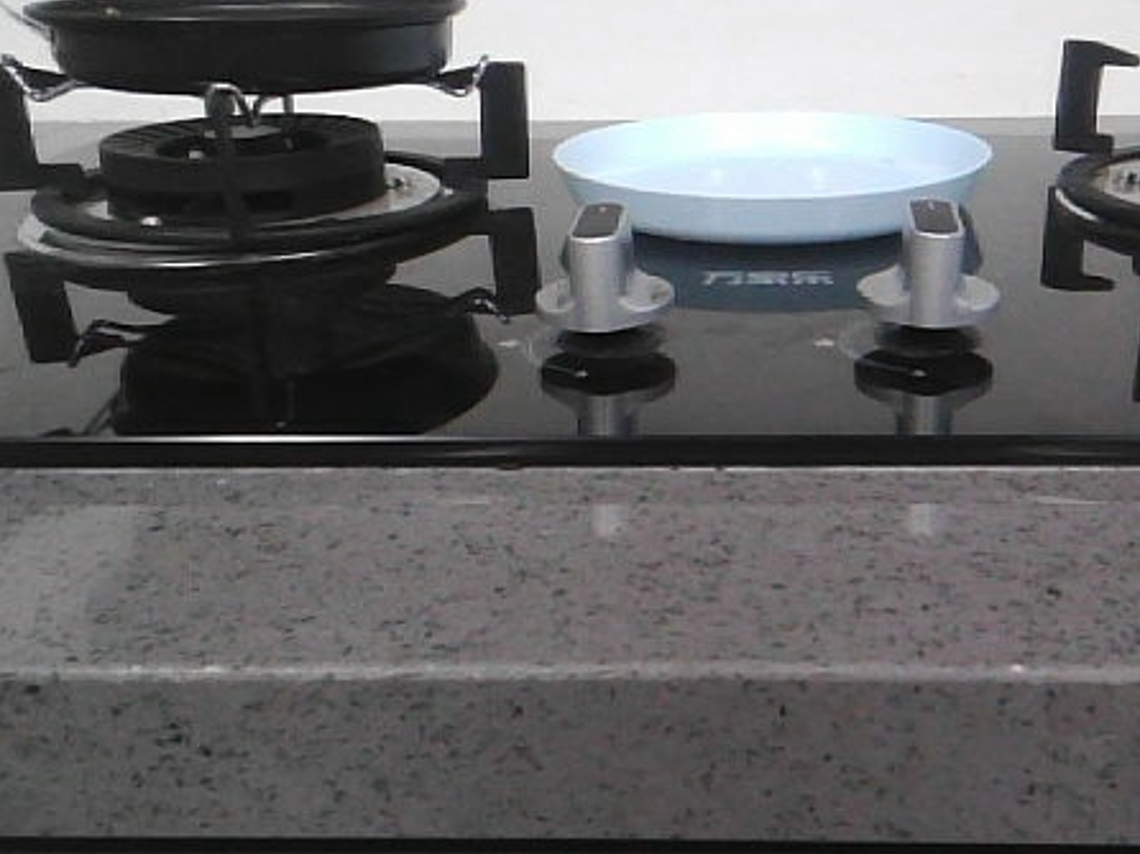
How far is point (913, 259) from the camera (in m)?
0.342
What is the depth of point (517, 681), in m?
0.234
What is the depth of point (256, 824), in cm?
24.7
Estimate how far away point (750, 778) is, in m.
0.241
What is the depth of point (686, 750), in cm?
23.9
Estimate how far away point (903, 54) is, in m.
0.769
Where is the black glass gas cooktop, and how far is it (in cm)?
(765, 356), 84.9 cm
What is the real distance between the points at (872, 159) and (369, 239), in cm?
24.4
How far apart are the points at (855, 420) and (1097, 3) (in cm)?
30.2
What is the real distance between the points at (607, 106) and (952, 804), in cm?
62.7
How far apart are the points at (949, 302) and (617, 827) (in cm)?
17.5
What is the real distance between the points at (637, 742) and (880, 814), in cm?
4.9
